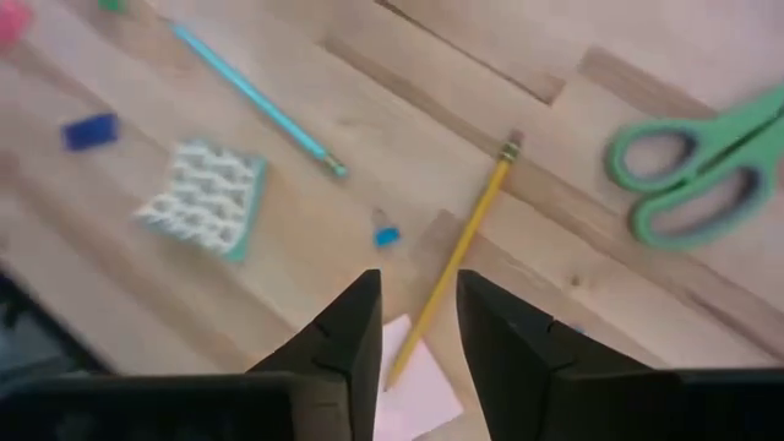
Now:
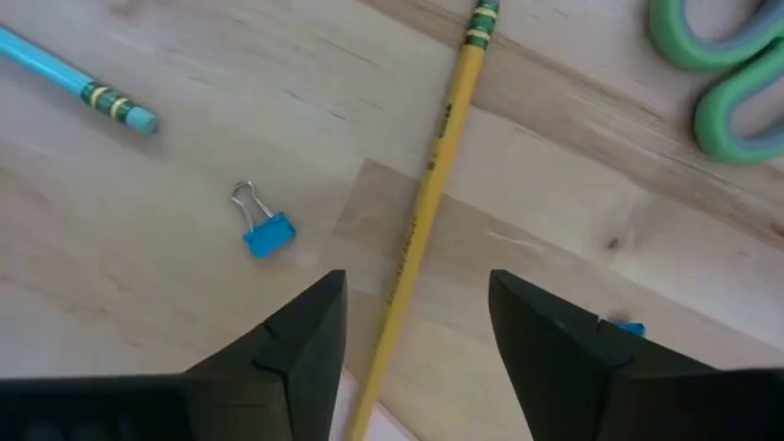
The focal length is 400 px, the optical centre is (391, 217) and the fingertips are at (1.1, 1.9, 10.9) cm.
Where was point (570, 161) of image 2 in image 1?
[555, 229]
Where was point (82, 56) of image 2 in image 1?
[324, 141]
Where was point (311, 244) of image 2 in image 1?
[406, 246]
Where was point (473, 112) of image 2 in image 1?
[500, 193]
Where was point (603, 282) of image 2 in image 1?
[566, 303]
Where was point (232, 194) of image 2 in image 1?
[373, 213]
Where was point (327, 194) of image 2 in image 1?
[419, 222]
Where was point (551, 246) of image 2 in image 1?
[538, 275]
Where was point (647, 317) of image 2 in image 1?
[592, 331]
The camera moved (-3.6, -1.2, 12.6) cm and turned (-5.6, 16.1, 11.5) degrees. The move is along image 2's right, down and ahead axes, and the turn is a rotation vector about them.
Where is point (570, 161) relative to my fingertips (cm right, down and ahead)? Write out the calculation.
Same point in image 1: (555, 229)
Lens distortion: small
Corrected for the turn = (555, 229) rotated by (5.6, -16.1, -11.5) degrees = (431, 170)
Disparity in x = 431 − 570 = -139 px
Pixels from centre = 431 − 391 = 40 px
Depth = (focal length × move right − pixels from centre × move ahead) ÷ disparity = (400 × (-3.6) − 40 × 12.6) ÷ (-139) = (-1440 − 504) ÷ (-139) = -1944 ÷ (-139) = 14.0 cm
Right of the camera = (x − centre x) × depth ÷ focal length = (570 − 391) × 14.0 ÷ 400 = 6.3 cm
Down from the camera = (y − centre y) × depth ÷ focal length = (161 − 217) × 14.0 ÷ 400 = -2.0 cm
Offset = (right, down, depth) − fingertips = (6.3, -2.0, 14.0) − (1.1, 1.9, 10.9) = (5.2, -3.9, 3.1) cm
Between the fingers? no
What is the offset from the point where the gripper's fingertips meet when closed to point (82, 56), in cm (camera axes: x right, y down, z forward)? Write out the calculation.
Same point in image 1: (324, 141)
Lens distortion: small
Corrected for the turn = (324, 141) rotated by (5.6, -16.1, -11.5) degrees = (176, 119)
Disparity in x = 176 − 82 = 94 px
Pixels from centre = 176 − 391 = -215 px
Depth = (focal length × move right − pixels from centre × move ahead) ÷ disparity = (400 × (-3.6) − (-215) × 12.6) ÷ 94 = (-1440 − (-2709)) ÷ 94 = 1269 ÷ 94 = 13.5 cm
Right of the camera ≈ -10.6 cm
Down from the camera ≈ -5.5 cm
Offset = (right, down, depth) − fingertips = (-10.6, -5.5, 13.5) − (1.1, 1.9, 10.9) = (-11.7, -7.4, 2.6) cm
Between the fingers? no
